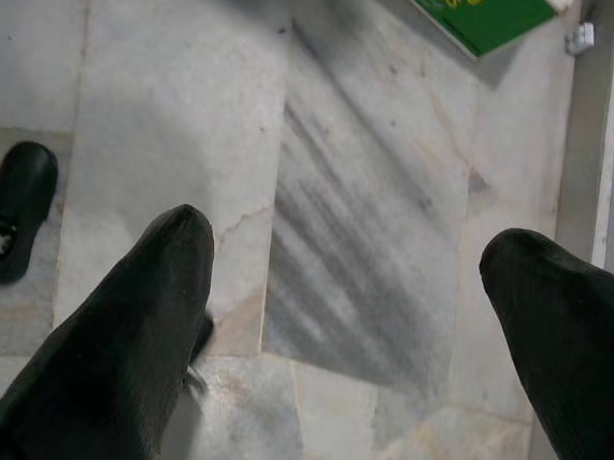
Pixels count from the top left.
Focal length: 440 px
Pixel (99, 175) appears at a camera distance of 23.9 in.
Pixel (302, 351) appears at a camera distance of 26.5 in.
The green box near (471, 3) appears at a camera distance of 24.4 in.
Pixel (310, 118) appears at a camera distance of 26.5 in.
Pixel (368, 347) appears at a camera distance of 27.5 in.
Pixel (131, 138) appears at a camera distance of 24.2 in.
